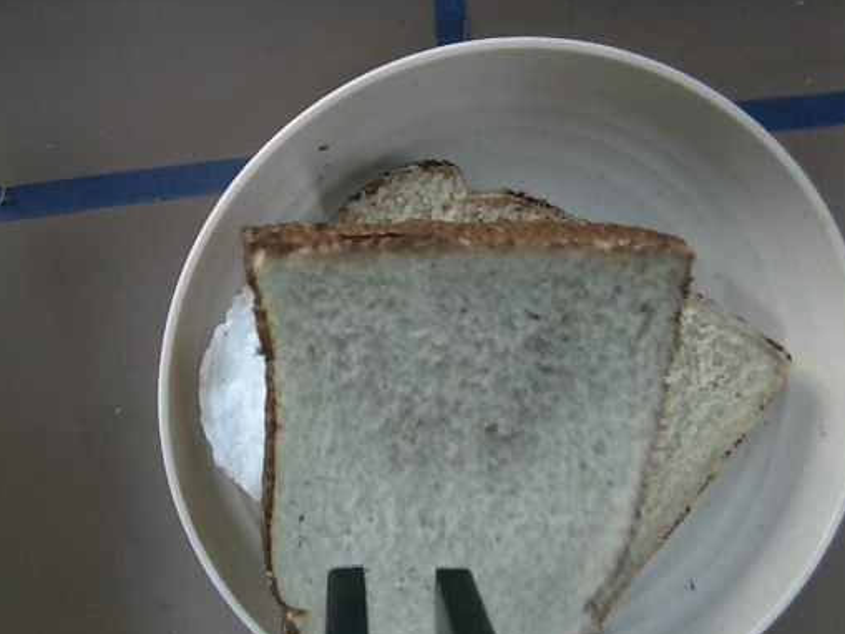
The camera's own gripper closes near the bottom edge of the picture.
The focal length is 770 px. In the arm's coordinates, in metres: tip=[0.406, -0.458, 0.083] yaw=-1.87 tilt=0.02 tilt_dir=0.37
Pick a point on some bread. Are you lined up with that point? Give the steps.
Bread: pixel (462, 414)
Going straight down, the gripper lands at: (389, 540)
Gap right in the image ≈ 0.019 m
Gap up in the image ≈ 0.035 m
Image right, in the arm's axes = (cos(yaw), sin(yaw)) = (cos(-1.87), sin(-1.87)) = (-0.295, -0.956)
Image up, in the arm's axes = (-sin(yaw), cos(yaw)) = (0.956, -0.295)
Move = gap right × image right + gap up × image up = 0.019 × (-0.295, -0.956) + 0.035 × (0.956, -0.295) = (0.028, -0.028) m
New position = tip + move = (0.406, -0.458) + (0.028, -0.028) = (0.434, -0.486) m
Distance to move = √(0.028² + (-0.028)²) = 0.040 m
Lined up (within 0.02 m)? 0.040 ≥ 0.02, so no
